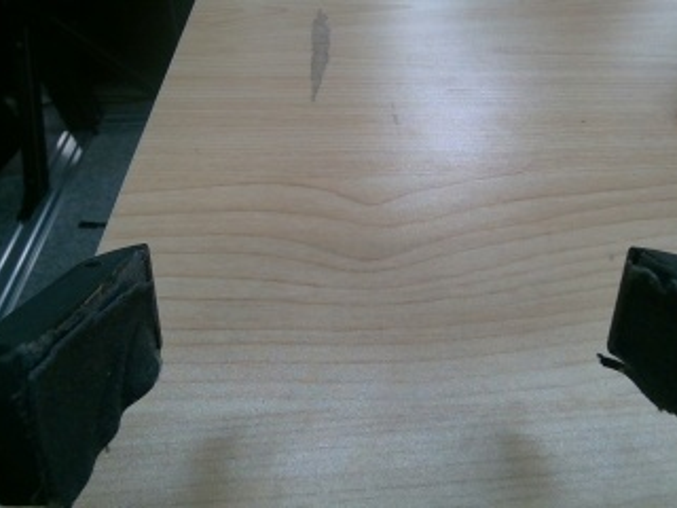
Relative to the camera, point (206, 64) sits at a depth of 22.3 cm.
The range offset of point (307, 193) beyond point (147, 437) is 5.4 cm.
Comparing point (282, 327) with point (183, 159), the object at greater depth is point (183, 159).
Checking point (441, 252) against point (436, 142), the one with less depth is point (441, 252).
